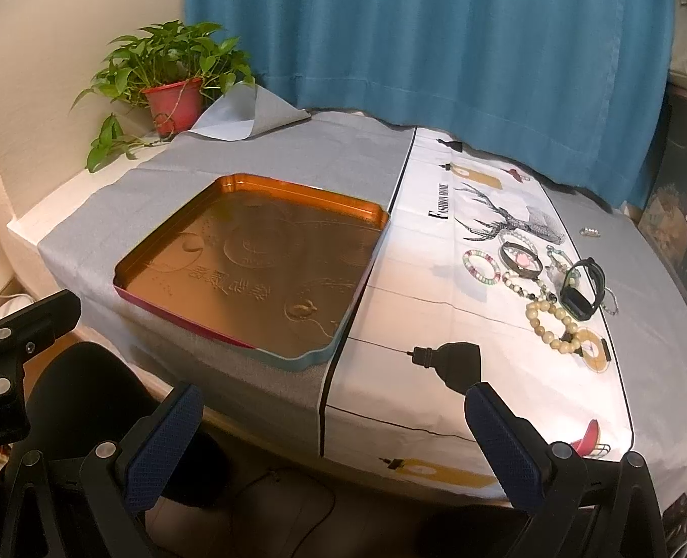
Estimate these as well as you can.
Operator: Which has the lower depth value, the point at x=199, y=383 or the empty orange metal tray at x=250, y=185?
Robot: the point at x=199, y=383
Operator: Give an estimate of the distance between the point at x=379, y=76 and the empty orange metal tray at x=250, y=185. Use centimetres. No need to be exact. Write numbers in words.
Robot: forty-six centimetres
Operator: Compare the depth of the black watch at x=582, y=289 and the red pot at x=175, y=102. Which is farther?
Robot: the red pot
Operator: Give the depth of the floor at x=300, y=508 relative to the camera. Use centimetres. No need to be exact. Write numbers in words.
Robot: fifty-three centimetres
